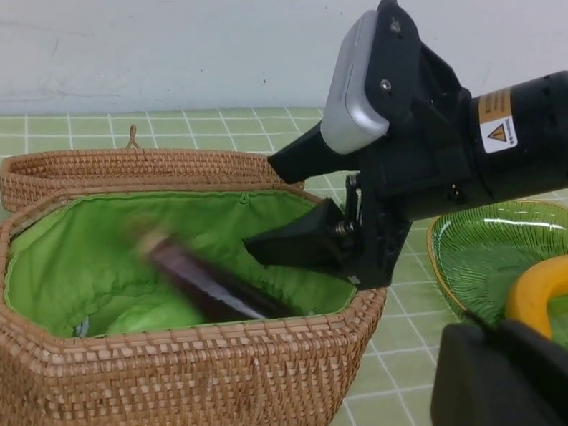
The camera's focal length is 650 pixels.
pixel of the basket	(167, 391)
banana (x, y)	(554, 283)
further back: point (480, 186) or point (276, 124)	point (276, 124)
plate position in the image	(488, 233)
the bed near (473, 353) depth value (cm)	Bed not visible.
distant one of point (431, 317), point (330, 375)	point (431, 317)
